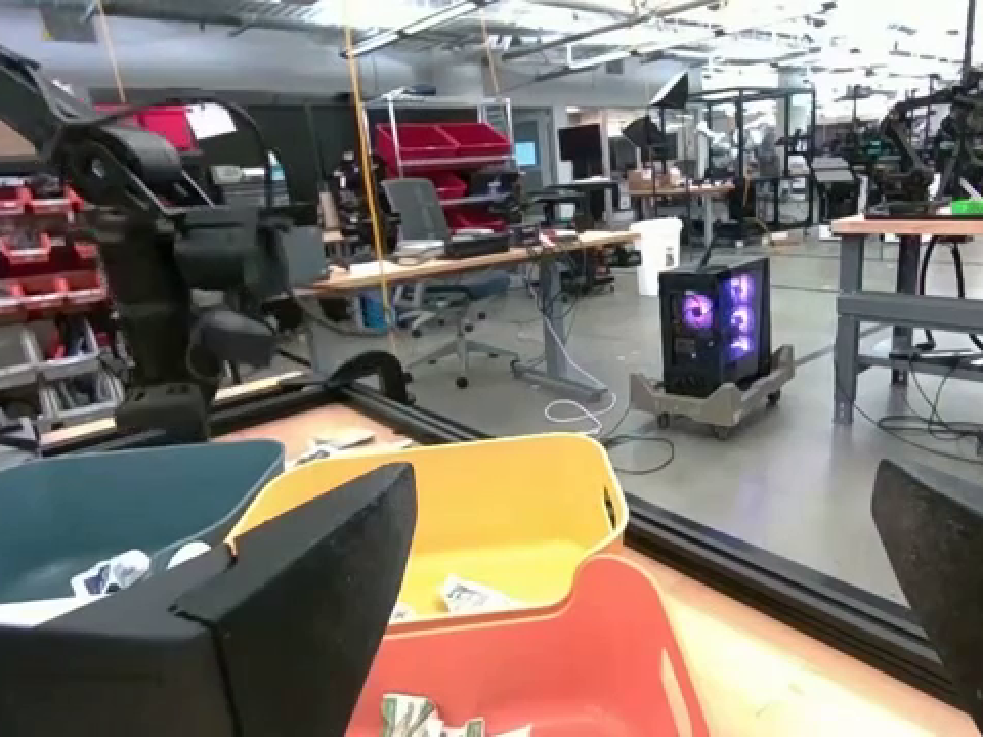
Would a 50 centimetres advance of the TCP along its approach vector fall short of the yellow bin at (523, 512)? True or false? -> False.
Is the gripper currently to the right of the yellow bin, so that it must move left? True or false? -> True.
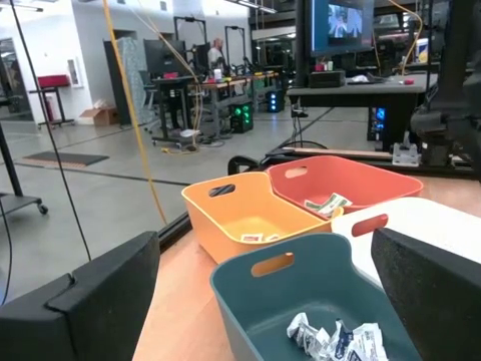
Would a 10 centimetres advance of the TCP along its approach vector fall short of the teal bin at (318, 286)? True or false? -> True.
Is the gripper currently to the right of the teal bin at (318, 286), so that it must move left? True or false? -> False.
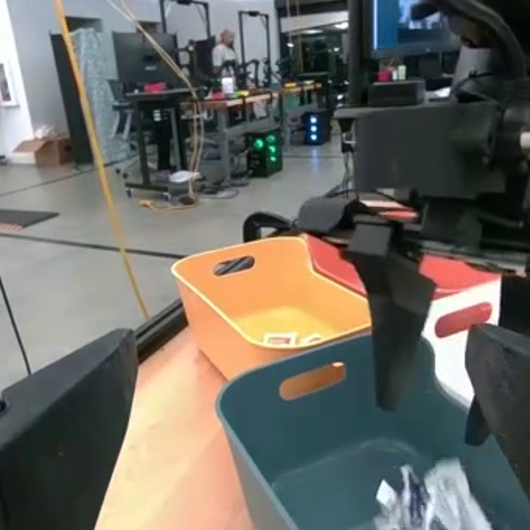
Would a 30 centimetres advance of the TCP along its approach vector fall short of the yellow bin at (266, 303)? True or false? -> True.
